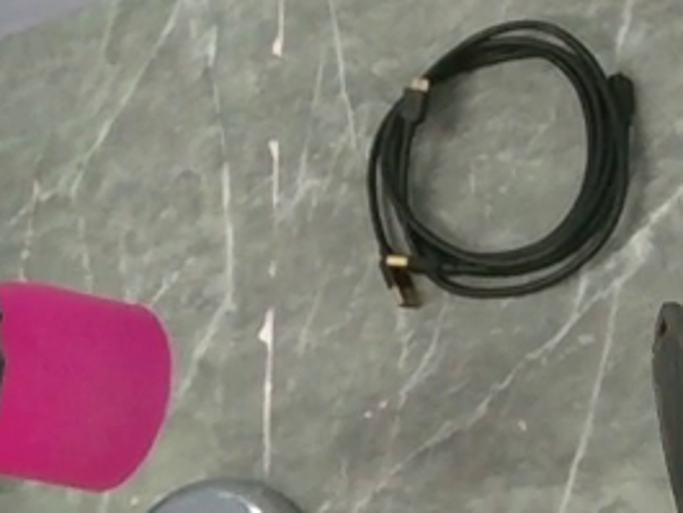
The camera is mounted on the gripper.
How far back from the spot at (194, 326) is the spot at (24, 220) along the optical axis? 123 mm
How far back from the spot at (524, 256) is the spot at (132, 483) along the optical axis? 118 mm
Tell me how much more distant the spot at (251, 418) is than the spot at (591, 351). 105 mm
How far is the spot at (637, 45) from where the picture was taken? 600 mm
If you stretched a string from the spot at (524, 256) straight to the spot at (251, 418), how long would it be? 196 mm
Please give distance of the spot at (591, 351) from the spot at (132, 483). 308 mm
